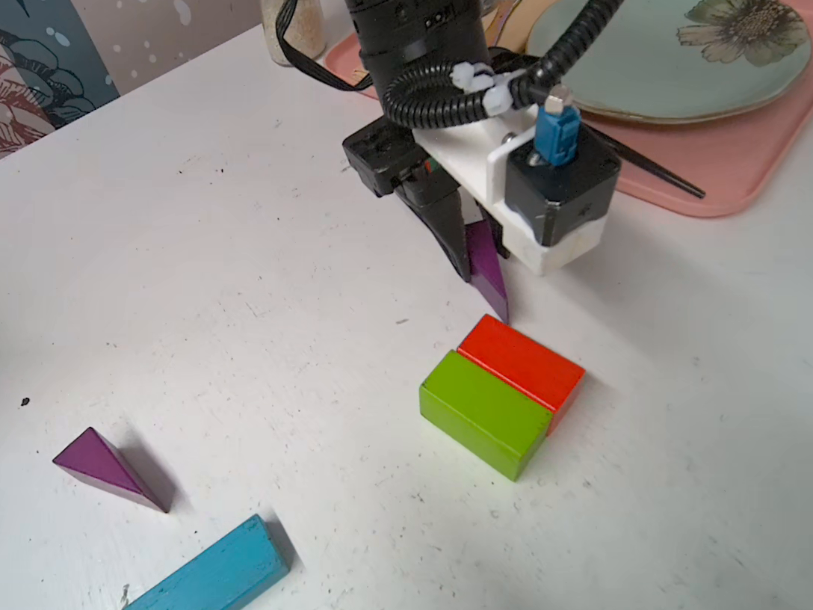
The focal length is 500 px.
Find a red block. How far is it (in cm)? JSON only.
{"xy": [500, 350], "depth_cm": 26.8}
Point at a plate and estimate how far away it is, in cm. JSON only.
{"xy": [699, 51], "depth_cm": 40.2}
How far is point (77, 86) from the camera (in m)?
0.60
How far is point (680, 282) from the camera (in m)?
0.31
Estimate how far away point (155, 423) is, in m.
0.32
